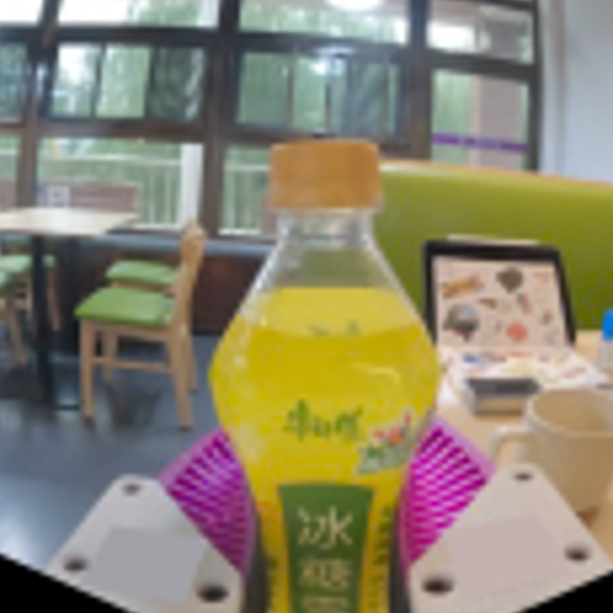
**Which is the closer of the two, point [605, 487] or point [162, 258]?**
point [605, 487]

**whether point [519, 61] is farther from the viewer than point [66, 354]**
yes

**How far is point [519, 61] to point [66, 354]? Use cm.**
366 cm

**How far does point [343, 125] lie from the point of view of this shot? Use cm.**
298 cm

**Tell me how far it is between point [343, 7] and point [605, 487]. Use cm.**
330 cm

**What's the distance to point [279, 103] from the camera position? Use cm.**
291 cm

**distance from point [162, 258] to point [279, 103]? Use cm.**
129 cm

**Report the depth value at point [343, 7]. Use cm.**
273 cm

